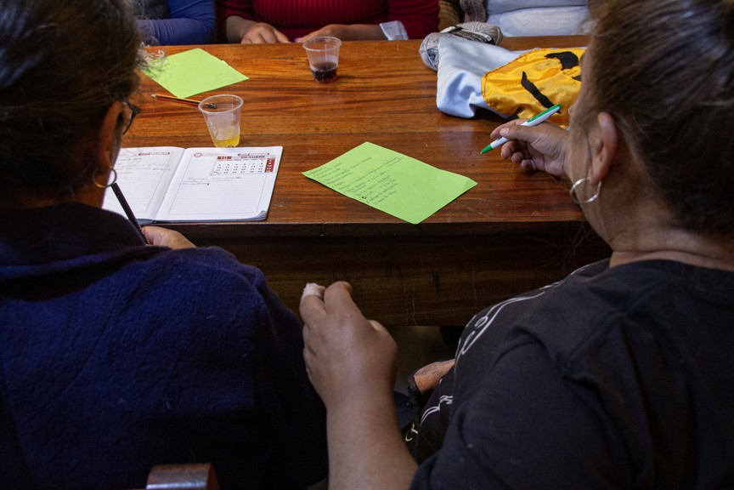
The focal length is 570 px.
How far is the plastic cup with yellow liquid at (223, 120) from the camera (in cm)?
127.1
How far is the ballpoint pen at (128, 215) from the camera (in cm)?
91.8
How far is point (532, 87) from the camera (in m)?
1.273
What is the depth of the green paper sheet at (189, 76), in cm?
158.1
